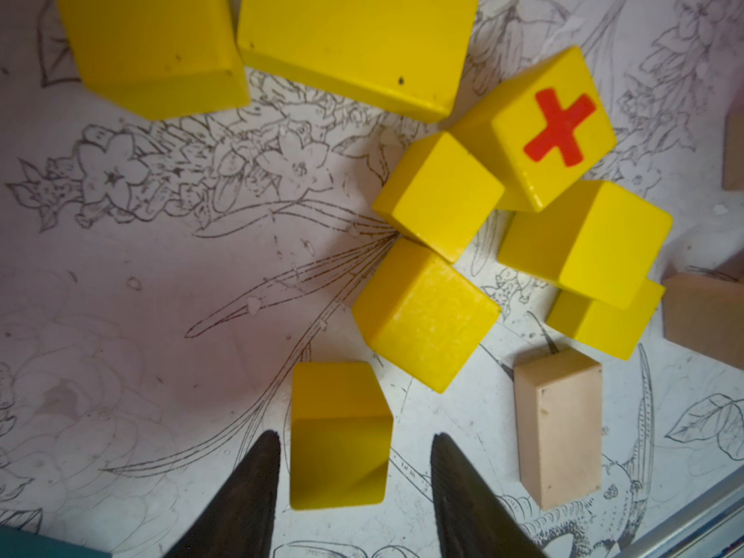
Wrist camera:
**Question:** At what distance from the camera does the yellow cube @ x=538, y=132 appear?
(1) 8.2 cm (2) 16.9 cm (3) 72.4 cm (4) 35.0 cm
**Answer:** 1

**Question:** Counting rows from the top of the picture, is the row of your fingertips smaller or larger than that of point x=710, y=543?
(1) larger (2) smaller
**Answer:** 2

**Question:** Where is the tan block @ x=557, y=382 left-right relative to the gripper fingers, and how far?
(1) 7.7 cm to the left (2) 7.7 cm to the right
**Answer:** 2

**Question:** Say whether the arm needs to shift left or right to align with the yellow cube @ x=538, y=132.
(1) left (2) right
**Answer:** 2

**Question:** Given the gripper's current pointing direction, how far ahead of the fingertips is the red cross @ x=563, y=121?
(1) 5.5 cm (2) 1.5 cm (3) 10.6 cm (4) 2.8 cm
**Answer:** 4

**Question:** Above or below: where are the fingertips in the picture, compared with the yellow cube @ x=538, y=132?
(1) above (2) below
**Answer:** 2

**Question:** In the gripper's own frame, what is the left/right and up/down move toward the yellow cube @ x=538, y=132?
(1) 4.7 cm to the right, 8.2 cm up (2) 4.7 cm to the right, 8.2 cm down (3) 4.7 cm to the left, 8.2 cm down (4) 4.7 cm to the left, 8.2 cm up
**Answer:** 1

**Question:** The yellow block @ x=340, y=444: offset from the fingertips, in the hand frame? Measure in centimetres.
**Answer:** 0.5 cm to the left, 0.6 cm up, 0.2 cm back

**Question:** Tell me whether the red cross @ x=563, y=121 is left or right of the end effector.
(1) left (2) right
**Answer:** 2

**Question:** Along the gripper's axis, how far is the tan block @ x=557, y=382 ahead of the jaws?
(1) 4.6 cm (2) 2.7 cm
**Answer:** 2

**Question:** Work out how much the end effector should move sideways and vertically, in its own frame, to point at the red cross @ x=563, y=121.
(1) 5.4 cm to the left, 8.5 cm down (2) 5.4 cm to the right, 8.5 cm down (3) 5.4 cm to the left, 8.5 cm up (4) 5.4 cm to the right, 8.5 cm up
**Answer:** 4

